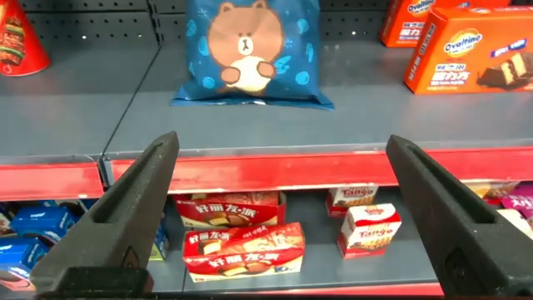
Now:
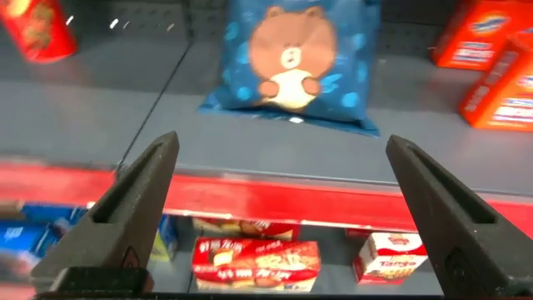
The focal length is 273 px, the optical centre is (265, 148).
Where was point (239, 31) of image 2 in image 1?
[197, 26]
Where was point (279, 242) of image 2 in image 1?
[264, 227]
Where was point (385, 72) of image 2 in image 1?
[339, 56]
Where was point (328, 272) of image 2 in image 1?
[315, 252]
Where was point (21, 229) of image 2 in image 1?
[10, 246]
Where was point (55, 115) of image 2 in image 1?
[35, 121]
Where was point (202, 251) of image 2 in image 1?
[192, 242]
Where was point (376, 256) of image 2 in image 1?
[355, 227]
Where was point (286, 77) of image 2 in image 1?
[243, 63]
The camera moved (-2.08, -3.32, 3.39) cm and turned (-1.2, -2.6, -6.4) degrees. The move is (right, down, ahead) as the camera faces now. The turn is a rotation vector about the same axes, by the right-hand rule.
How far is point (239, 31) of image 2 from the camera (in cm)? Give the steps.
Same point in image 1: (197, 26)
Lens distortion: small
Corrected for the turn = (197, 26) rotated by (1.2, 2.6, 6.4) degrees = (224, 14)
Shift in y = 14 − 31 = -17 px
Pixels from centre = 14 − 148 = -134 px
Depth = (focal length × move down − pixels from centre × move ahead) ÷ shift = (273 × (-3.32) − (-134) × 3.39) ÷ (-17) = (-906.36 − (-454.26)) ÷ (-17) = -452.1 ÷ (-17) = 26.6 cm
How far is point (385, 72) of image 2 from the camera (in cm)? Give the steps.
Same point in image 1: (339, 56)
Lens distortion: small
Corrected for the turn = (339, 56) rotated by (1.2, 2.6, 6.4) degrees = (363, 58)
Shift in x = 363 − 385 = -22 px
Pixels from centre = 363 − 265 = 98 px
Depth = (focal length × move right − pixels from centre × move ahead) ÷ shift = (273 × (-2.08) − 98 × 3.39) ÷ (-22) = (-567.84 − 332.22) ÷ (-22) = -900.06 ÷ (-22) = 40.9 cm
